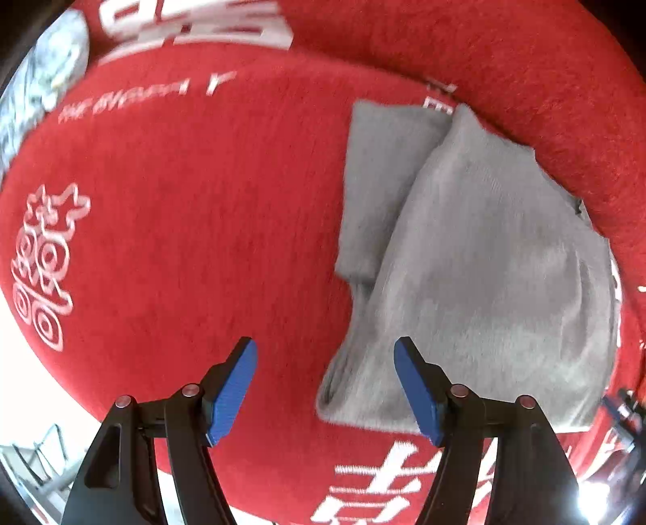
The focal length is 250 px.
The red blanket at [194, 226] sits 169 millimetres from the camera.
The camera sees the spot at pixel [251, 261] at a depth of 169 millimetres.
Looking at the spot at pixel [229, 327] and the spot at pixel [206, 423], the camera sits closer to the spot at pixel [206, 423].
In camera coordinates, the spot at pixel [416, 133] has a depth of 184 millimetres.
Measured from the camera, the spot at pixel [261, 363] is 160 millimetres away.
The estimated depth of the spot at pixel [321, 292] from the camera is 167 millimetres.
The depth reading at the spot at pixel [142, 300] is 161 millimetres.
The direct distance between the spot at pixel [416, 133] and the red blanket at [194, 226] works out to 201 millimetres.
